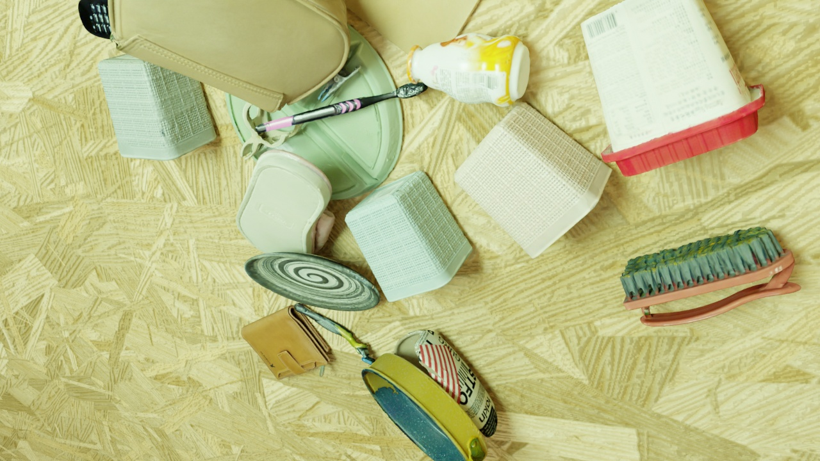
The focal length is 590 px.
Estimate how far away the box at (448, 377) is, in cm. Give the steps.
Edge pixels: (401, 337), (497, 425)
True span across the view ≈ 17.0 cm
Span in pixels = sqrt((497 - 401)^2 + (425 - 337)^2) = 130 px
Distance = focal length * true span / span in pixels = 590 * 17.0 / 130 = 77.2 cm
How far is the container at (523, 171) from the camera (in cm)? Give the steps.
Edge pixels: (489, 132), (578, 222)
True span across the view ≈ 12.0 cm
Span in pixels = sqrt((578 - 489)^2 + (222 - 132)^2) = 127 px
Distance = focal length * true span / span in pixels = 590 * 12.0 / 127 = 55.7 cm
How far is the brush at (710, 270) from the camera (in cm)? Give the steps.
Edge pixels: (623, 302), (793, 256)
True span across the view ≈ 16.5 cm
Span in pixels = sqrt((793 - 623)^2 + (302 - 256)^2) = 176 px
Distance = focal length * true span / span in pixels = 590 * 16.5 / 176 = 55.3 cm
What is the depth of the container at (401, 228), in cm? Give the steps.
Edge pixels: (383, 186), (437, 289)
True span across the view ≈ 13.0 cm
Span in pixels = sqrt((437 - 383)^2 + (289 - 186)^2) = 116 px
Distance = focal length * true span / span in pixels = 590 * 13.0 / 116 = 66.1 cm
